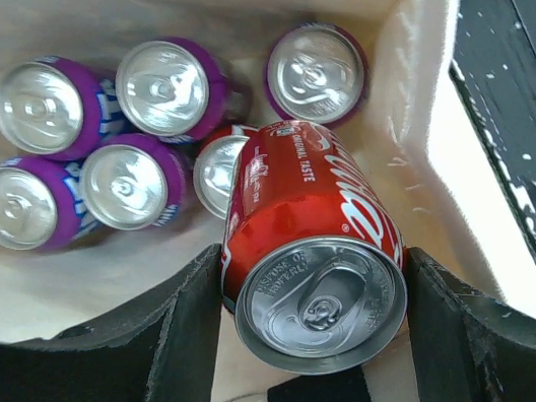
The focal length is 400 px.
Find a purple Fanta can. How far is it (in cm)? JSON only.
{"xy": [135, 182], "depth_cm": 24.6}
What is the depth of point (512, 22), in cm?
32.1
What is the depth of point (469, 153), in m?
0.350
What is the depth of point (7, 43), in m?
0.229
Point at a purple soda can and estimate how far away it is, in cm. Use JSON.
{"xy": [54, 106], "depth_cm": 23.7}
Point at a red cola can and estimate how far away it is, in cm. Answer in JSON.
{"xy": [221, 148], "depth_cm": 23.9}
